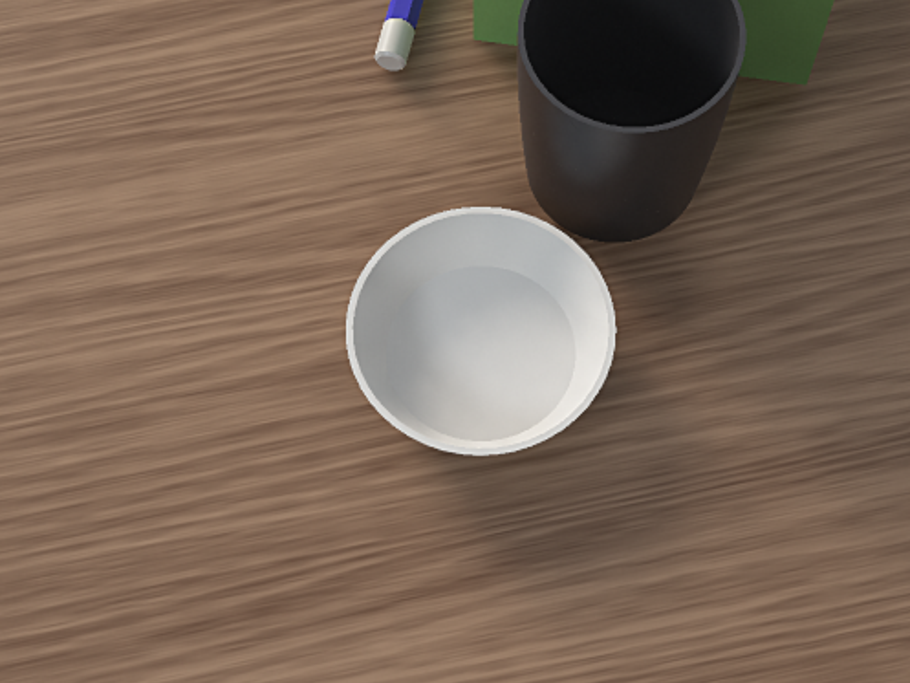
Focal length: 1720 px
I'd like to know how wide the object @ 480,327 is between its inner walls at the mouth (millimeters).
approx. 70 millimetres
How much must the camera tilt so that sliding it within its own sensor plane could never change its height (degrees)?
approx. 23 degrees
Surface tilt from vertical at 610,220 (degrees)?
approx. 5 degrees
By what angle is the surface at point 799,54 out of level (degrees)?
approx. 90 degrees
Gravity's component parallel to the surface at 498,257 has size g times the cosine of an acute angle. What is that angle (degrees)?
approx. 31 degrees
